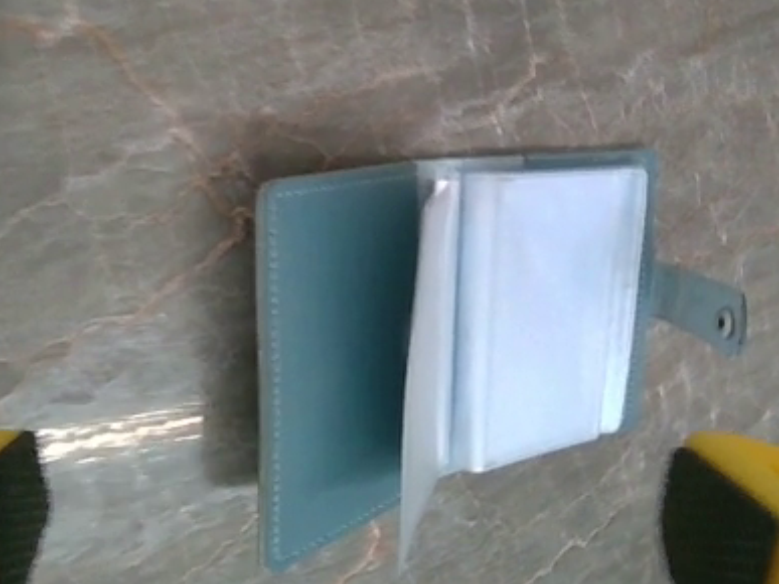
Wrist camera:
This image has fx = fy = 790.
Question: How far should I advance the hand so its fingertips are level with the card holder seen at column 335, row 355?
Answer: 10.4 centimetres in the pointing direction.

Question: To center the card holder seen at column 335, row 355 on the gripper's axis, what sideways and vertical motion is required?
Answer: Move the gripper 0.5 centimetres to the left and 6.6 centimetres down.

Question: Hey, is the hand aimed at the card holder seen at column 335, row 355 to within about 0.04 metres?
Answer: No.

